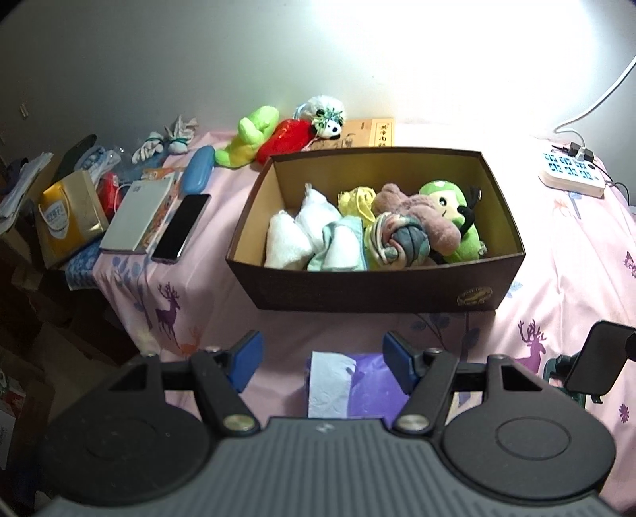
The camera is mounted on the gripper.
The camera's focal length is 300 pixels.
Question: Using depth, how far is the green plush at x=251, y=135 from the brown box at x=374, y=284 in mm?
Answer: 463

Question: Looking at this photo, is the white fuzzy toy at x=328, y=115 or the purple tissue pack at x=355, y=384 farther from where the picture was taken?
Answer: white fuzzy toy

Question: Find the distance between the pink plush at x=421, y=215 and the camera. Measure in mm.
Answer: 339

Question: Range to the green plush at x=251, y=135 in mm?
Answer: 581

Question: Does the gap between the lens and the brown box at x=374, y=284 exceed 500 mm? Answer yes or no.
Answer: no

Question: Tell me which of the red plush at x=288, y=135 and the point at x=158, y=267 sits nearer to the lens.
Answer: point at x=158, y=267

